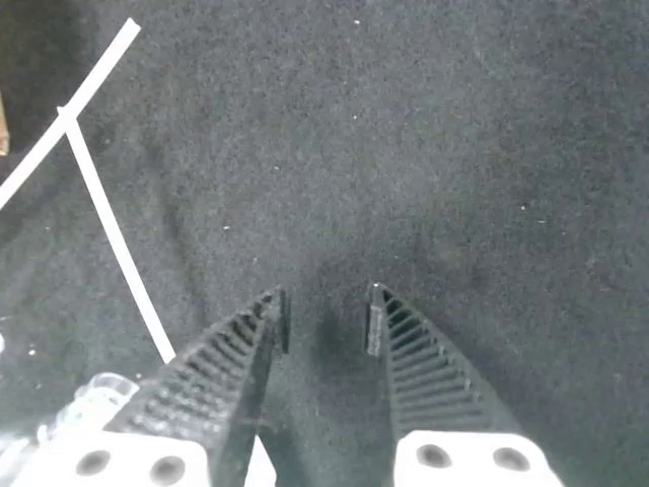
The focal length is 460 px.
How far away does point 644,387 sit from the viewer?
13.1 cm

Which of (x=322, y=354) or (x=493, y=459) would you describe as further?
(x=322, y=354)

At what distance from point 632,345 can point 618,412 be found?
0.019 meters

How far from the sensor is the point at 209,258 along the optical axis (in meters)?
0.139

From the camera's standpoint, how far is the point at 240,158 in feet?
0.460

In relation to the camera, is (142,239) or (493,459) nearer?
(493,459)

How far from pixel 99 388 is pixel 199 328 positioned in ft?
0.113

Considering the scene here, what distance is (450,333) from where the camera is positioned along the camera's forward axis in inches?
5.33

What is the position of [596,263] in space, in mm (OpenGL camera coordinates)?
(80, -7, -134)

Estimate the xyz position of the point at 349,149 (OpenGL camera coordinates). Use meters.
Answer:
(0.009, 0.027, -0.139)

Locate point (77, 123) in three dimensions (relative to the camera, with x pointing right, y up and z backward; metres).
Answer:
(-0.075, 0.036, -0.143)

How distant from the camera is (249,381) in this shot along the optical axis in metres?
0.099

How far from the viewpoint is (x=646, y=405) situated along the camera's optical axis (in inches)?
5.14

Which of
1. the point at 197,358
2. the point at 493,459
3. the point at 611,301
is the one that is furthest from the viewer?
the point at 611,301

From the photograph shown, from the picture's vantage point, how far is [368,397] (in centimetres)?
13.5

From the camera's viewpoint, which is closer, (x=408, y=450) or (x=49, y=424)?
(x=408, y=450)

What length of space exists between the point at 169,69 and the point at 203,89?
0.041ft

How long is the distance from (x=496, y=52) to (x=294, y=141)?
0.066 meters

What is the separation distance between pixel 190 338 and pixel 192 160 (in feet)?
0.176

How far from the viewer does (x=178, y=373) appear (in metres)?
0.096

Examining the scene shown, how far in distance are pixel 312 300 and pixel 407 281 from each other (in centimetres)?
2.9

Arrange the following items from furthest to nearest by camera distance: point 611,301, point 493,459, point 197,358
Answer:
point 611,301
point 197,358
point 493,459

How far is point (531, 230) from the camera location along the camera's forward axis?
0.445 feet
